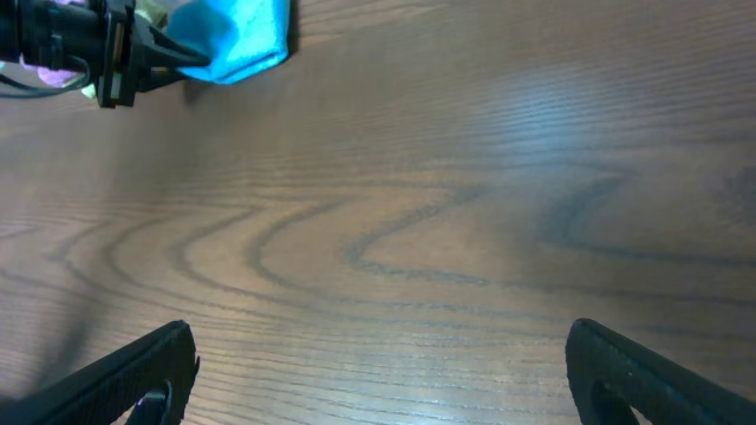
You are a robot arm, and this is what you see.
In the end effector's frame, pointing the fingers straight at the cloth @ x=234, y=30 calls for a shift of 15.3 centimetres to the left and 7.8 centimetres up.
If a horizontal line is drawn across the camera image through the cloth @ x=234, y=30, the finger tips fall below it.
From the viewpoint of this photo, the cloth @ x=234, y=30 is 40.8 centimetres away.
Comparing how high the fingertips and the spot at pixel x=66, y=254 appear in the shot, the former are lower.
